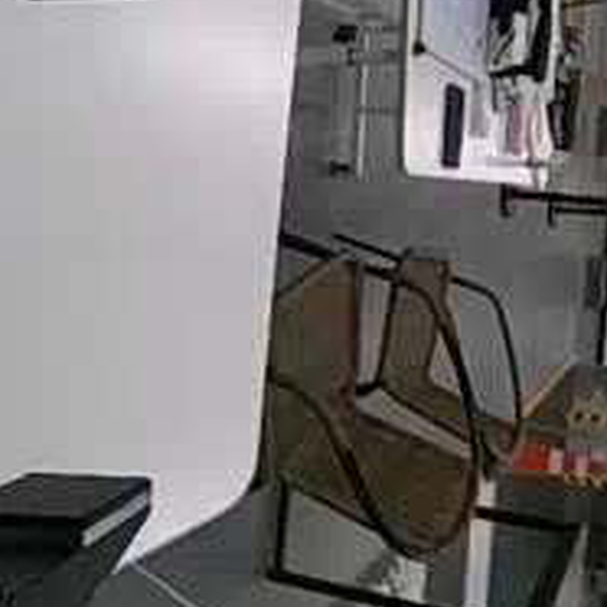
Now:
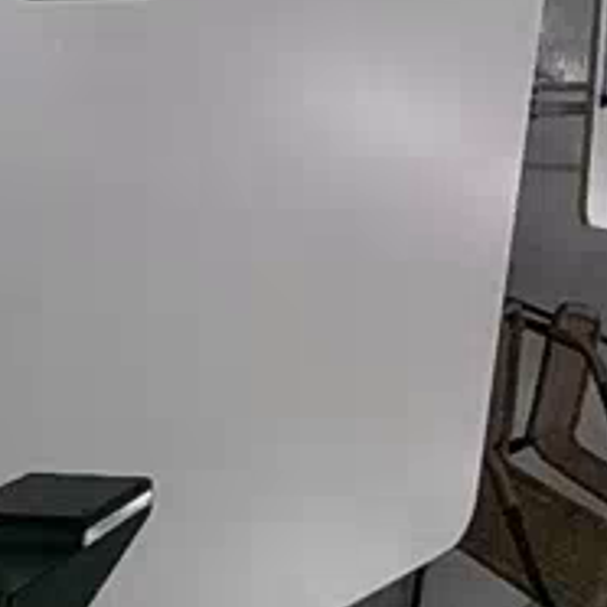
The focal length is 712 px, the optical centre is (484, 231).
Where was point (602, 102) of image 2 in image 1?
[415, 51]
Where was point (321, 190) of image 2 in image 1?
[12, 172]
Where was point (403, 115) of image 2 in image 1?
[120, 86]
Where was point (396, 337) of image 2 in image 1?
[135, 311]
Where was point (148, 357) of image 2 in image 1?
out of view
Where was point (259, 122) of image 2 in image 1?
out of view
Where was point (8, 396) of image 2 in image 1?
out of view
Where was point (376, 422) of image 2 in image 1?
[116, 397]
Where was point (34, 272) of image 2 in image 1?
out of view
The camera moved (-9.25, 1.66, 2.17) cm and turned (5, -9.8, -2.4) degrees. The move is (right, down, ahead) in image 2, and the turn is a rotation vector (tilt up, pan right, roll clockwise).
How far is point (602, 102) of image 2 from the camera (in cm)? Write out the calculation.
Match in image 1: (415, 51)
Lens distortion: small
With the camera's turn undone = (415, 51) rotated by (-5, 9.8, 2.4) degrees = (543, 116)
Shift in x = 543 − 602 = -59 px
Pixels from centre = 543 − 484 = 59 px
Depth = (focal length × move right − pixels from centre × move ahead) / shift = (712 × (-9.25) − 59 × 2.17) / (-59) = (-6586 − 128.03) / (-59) = -6714.03 / (-59) = 113.8 cm
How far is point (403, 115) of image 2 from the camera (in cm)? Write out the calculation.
Match in image 1: (120, 86)
Lens distortion: small
With the camera's turn undone = (120, 86) rotated by (-5, 9.8, 2.4) degrees = (271, 146)
Shift in x = 271 − 403 = -132 px
Pixels from centre = 271 − 484 = -213 px
Depth = (focal length × move right − pixels from centre × move ahead) / shift = (712 × (-9.25) − (-213) × 2.17) / (-132) = (-6586 − (-462.21)) / (-132) = -6123.79 / (-132) = 46.4 cm
